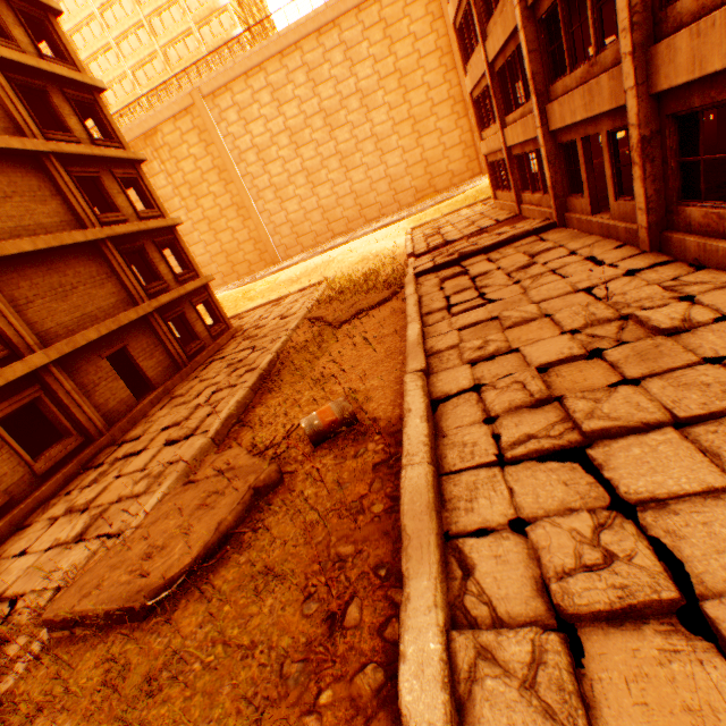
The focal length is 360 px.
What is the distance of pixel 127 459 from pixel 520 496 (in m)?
10.4

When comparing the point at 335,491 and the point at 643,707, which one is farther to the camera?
the point at 335,491

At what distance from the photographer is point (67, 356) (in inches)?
459

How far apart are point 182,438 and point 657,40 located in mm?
12707

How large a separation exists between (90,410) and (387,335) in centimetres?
969

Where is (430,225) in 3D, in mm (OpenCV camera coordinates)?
(4704, -9605, 25297)

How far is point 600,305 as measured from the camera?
611 centimetres

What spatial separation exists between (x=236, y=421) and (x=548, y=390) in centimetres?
713

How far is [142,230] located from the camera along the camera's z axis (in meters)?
15.9

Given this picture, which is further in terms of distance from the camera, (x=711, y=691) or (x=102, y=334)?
(x=102, y=334)

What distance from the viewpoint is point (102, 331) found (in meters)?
12.6

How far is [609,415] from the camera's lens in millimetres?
3957

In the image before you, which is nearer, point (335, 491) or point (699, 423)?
point (699, 423)

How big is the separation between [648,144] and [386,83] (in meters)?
36.6

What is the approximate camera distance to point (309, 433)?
6000 millimetres

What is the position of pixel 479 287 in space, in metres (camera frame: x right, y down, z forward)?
(3.06, -1.98, 9.54)

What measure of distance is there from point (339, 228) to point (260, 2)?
4436cm

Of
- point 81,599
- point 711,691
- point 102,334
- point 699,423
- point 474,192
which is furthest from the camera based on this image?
point 474,192

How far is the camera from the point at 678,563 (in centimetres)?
263

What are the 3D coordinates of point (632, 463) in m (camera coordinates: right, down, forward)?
(2.55, 0.95, 3.43)

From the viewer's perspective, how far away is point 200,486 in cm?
644

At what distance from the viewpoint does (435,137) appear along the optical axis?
3647 cm

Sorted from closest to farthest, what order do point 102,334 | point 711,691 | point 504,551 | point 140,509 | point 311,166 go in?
point 711,691 → point 504,551 → point 140,509 → point 102,334 → point 311,166
